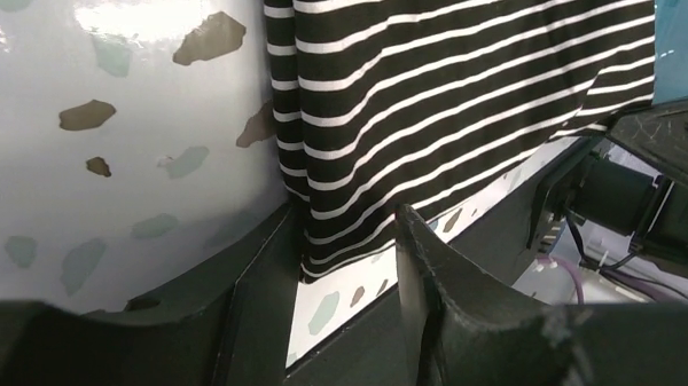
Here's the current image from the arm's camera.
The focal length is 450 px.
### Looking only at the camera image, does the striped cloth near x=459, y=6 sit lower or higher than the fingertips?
In the camera image, the striped cloth near x=459, y=6 appears higher than the fingertips.

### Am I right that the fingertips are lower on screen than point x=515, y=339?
No.

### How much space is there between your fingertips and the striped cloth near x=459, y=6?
I'd put it at 3.2 in.

